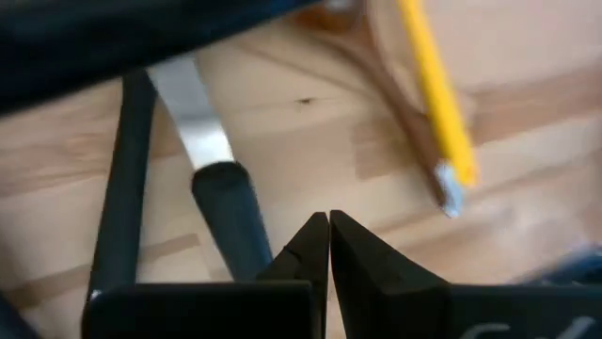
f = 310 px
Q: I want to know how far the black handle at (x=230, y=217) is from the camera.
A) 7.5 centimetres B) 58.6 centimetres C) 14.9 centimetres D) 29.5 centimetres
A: C
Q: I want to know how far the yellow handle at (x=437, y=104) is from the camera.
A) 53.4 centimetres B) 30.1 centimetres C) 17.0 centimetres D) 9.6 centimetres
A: C
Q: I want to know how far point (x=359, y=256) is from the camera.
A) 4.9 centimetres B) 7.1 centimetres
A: B
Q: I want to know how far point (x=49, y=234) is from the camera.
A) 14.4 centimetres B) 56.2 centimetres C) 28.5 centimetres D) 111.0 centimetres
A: A
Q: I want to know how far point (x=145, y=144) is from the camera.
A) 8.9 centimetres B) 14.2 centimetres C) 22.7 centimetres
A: B
